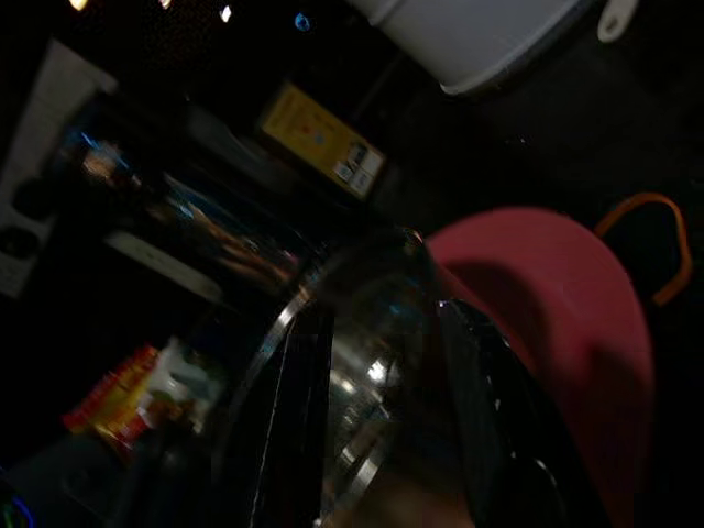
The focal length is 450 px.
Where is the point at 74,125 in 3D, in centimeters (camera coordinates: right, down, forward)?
(-19.7, -9.5, 30.7)

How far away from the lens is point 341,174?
0.52 metres

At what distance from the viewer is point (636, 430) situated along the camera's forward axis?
0.14 m

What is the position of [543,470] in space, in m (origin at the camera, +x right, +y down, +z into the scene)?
(0.027, 0.030, 0.064)

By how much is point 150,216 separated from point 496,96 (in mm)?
326

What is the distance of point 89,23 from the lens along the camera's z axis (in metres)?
0.54

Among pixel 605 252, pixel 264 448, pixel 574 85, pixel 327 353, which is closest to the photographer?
pixel 264 448

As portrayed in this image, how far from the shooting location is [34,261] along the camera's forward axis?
26.28 inches

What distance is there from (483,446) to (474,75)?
0.40 m

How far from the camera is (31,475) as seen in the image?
1.581 ft

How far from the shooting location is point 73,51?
543 mm

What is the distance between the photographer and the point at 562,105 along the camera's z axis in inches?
11.97

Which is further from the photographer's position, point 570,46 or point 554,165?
point 570,46

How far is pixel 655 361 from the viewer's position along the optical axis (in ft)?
0.50

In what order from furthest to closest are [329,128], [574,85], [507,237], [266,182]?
1. [329,128]
2. [266,182]
3. [574,85]
4. [507,237]

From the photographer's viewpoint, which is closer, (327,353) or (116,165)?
(327,353)

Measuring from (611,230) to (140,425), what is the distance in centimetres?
58.7

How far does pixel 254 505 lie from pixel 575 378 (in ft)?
0.47

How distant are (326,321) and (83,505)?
553 millimetres

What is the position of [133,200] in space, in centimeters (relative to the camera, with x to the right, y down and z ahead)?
(-17.6, -4.8, 34.8)

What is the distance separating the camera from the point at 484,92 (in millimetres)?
429

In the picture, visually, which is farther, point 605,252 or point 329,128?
point 329,128

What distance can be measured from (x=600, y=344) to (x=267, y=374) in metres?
0.13
